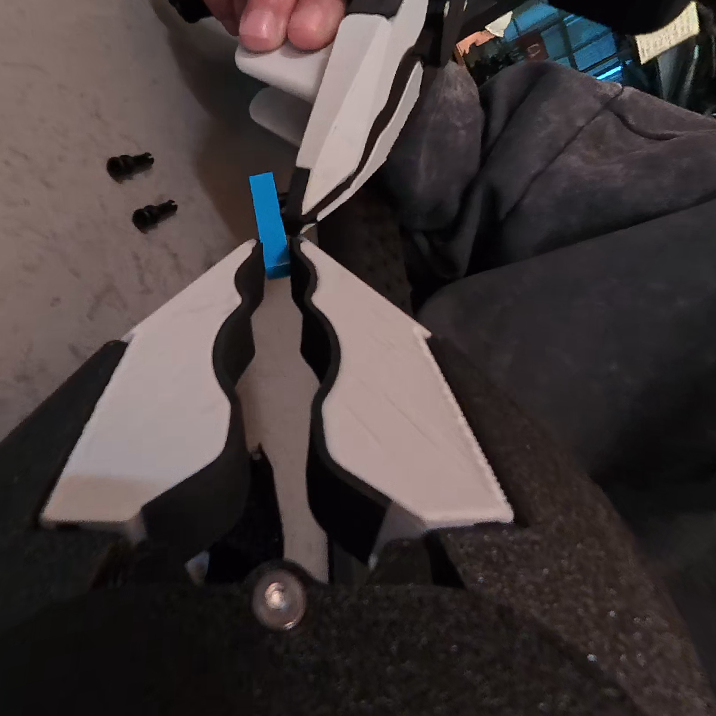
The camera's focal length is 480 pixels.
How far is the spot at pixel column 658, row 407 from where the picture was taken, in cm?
32.5 cm
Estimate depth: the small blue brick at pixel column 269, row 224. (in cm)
14.0 cm
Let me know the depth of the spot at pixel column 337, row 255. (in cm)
29.1 cm
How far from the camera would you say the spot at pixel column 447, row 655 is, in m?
0.054 m
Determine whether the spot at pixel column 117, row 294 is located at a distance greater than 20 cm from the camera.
no
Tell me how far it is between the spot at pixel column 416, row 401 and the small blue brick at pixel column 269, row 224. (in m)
0.082 m
